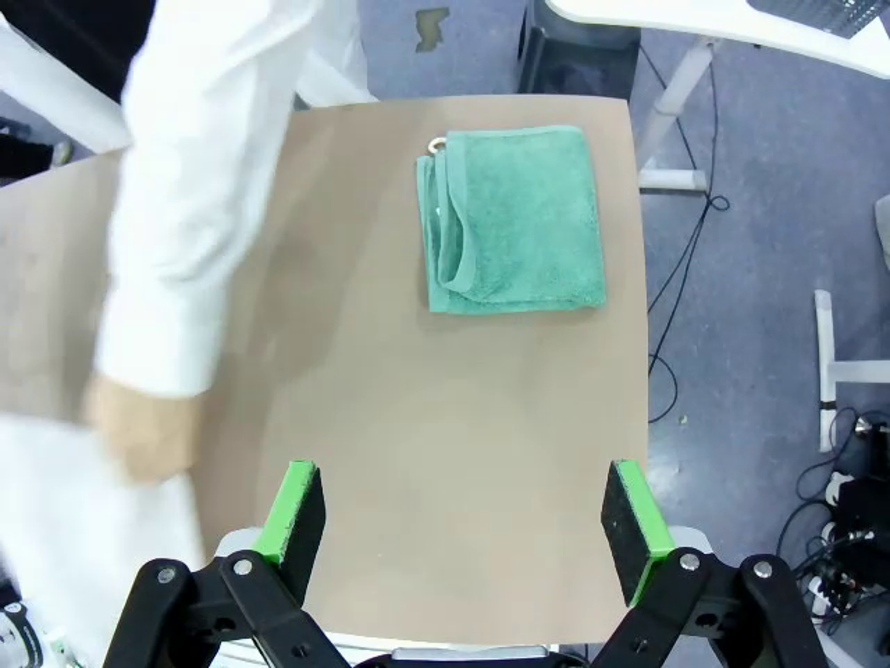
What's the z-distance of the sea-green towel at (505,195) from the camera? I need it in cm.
Approx. 47.7 cm.
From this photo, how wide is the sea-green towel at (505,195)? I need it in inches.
Approx. 6.8 in.
